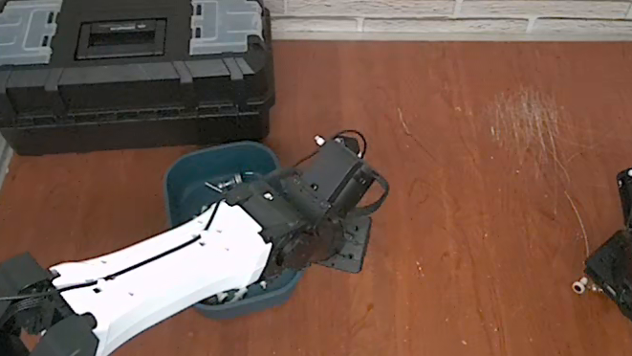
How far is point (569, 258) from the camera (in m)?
0.967
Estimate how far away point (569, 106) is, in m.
1.138
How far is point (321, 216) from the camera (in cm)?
65.7
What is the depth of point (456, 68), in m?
1.198
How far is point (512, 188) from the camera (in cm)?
103.9
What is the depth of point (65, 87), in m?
0.945
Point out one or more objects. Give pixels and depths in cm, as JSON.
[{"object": "black plastic toolbox", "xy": [114, 66], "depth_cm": 94.8}]
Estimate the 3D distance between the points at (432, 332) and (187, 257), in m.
0.480
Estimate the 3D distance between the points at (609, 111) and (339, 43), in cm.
46.6
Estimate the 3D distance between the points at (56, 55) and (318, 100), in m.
0.410
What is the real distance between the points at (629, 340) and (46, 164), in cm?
86.6
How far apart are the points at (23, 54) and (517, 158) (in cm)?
74.3
